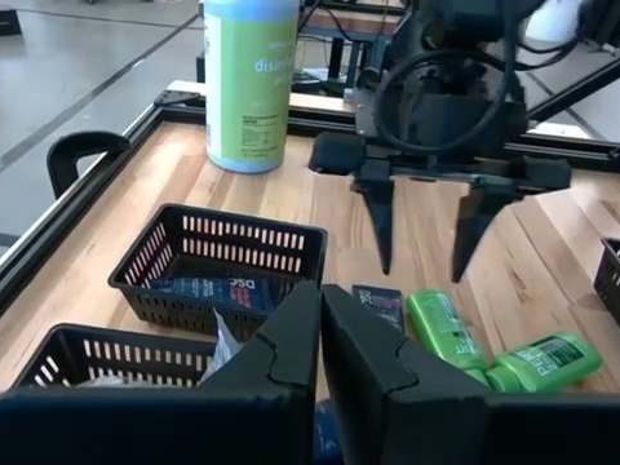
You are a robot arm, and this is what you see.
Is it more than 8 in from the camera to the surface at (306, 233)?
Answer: yep
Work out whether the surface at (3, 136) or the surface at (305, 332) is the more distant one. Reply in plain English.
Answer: The surface at (3, 136) lies farther out.
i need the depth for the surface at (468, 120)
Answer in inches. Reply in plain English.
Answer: The depth is 10.5 in.
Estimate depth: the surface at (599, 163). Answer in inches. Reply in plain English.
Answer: It's roughly 25.8 in from the lens.
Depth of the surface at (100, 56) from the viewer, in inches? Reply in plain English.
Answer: Close to 137.2 in.
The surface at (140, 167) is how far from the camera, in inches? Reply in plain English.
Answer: Depth: 20.8 in.
